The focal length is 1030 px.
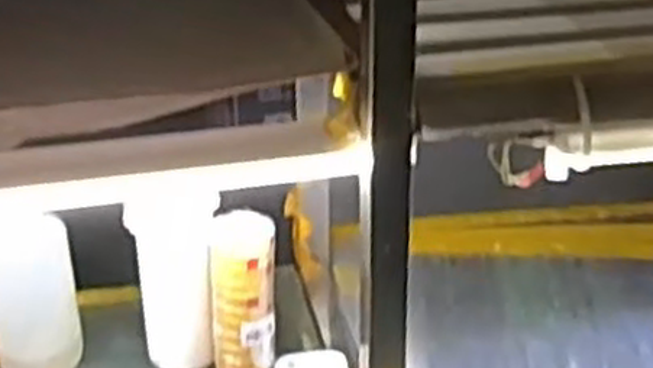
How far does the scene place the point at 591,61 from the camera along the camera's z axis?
70.6 centimetres

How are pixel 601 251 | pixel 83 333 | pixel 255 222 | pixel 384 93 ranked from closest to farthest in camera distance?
pixel 384 93 < pixel 255 222 < pixel 83 333 < pixel 601 251

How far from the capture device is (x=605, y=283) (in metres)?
1.017

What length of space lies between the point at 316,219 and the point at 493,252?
0.606 ft

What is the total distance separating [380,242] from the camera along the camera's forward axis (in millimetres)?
709

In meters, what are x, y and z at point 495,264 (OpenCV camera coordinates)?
(0.169, 0.080, 1.030)

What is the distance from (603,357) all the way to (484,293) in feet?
0.407

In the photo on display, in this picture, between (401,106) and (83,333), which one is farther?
(83,333)

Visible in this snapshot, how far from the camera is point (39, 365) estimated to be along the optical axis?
34.98 inches

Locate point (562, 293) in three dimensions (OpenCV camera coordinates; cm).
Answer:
(22.7, 10.5, 99.7)

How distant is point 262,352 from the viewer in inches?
33.78

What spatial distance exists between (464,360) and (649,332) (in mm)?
184

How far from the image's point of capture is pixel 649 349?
943 millimetres

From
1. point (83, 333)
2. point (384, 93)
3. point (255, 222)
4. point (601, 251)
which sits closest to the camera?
point (384, 93)

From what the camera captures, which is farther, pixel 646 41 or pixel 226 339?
pixel 226 339

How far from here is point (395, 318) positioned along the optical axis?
0.758 metres

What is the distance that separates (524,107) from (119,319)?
43.3 centimetres

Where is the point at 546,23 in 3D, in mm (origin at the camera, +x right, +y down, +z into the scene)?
(165, -120, 766)

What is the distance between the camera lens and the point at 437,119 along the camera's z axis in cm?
69.7

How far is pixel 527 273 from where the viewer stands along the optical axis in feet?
3.342

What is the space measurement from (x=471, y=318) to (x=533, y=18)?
314 mm

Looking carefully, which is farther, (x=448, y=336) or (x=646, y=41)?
(x=448, y=336)
